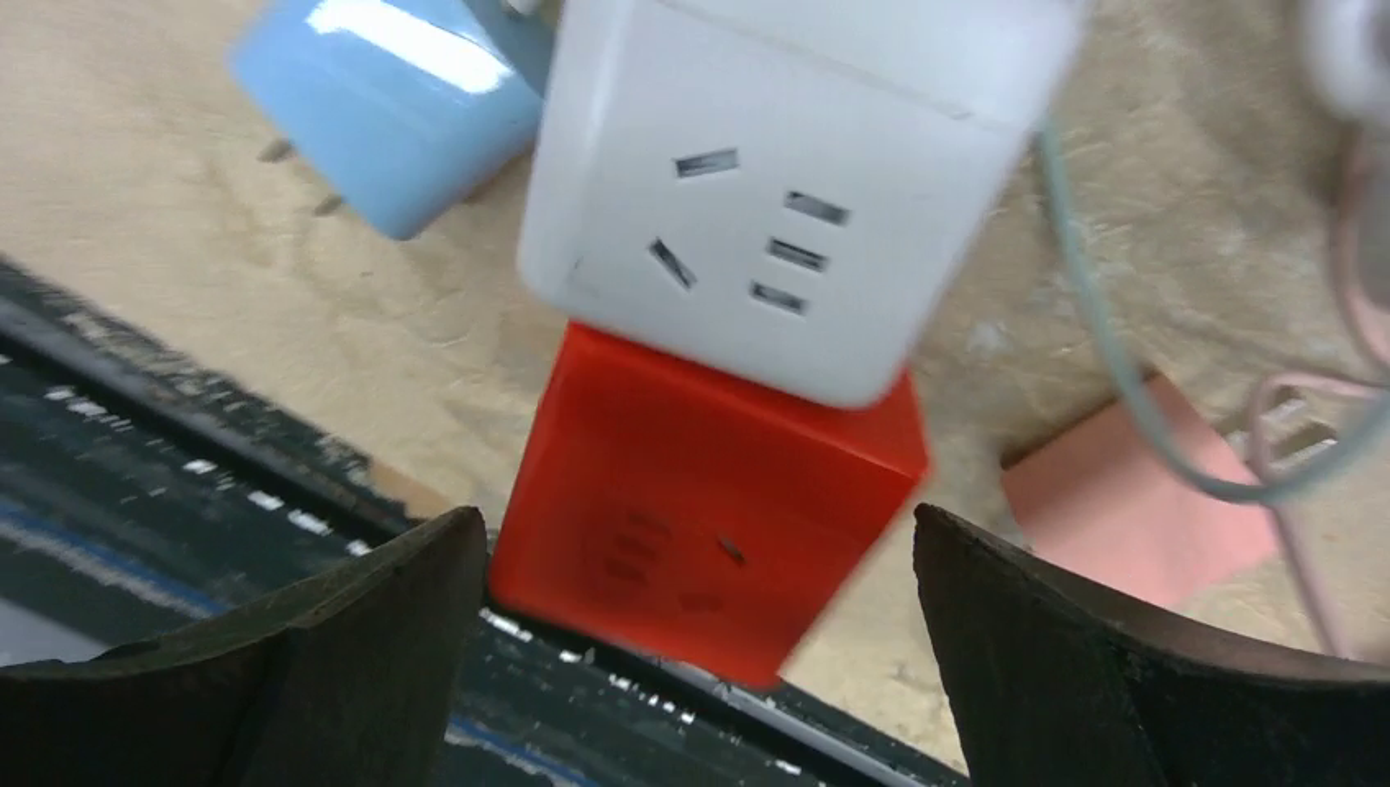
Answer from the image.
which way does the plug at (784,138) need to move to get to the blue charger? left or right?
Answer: left
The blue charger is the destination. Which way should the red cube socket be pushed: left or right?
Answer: left
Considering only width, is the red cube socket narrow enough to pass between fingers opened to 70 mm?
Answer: yep
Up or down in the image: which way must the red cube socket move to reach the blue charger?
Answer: up
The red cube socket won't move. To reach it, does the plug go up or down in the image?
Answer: down
